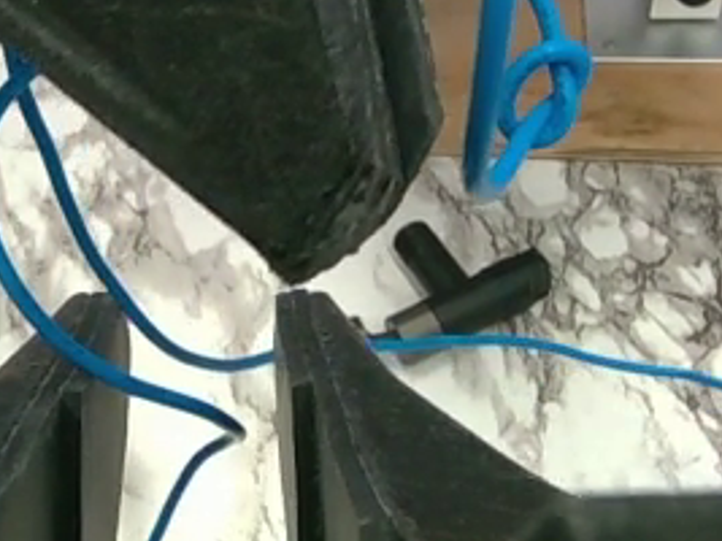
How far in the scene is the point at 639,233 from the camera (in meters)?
0.520

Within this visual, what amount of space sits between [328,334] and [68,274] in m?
0.428

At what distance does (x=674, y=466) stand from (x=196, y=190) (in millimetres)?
403

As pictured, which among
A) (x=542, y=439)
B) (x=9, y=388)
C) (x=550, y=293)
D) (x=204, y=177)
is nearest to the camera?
(x=204, y=177)

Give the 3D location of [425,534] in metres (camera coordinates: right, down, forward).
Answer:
(0.004, 0.016, 0.069)

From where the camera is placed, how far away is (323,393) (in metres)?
0.104

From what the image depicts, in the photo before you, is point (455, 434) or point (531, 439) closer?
point (455, 434)

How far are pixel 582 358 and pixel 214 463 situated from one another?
6.54 inches

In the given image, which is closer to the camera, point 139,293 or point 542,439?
point 542,439

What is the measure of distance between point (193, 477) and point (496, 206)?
19.9 cm

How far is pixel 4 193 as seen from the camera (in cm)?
56.3

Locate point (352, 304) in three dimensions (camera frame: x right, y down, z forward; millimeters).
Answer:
(-5, 15, 505)

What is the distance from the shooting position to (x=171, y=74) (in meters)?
0.077

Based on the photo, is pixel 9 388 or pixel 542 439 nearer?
pixel 9 388

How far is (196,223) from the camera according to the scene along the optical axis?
0.543 meters

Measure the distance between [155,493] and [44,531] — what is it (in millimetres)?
377

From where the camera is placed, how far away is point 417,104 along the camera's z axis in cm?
8.1

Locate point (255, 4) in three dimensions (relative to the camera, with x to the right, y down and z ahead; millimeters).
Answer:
(-7, -19, 73)

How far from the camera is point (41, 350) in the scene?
116mm

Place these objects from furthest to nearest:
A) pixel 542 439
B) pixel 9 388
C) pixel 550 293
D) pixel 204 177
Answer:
pixel 550 293
pixel 542 439
pixel 9 388
pixel 204 177

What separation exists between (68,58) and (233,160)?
0.015 m

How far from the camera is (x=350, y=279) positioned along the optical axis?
1.686ft

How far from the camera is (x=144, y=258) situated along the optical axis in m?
0.530
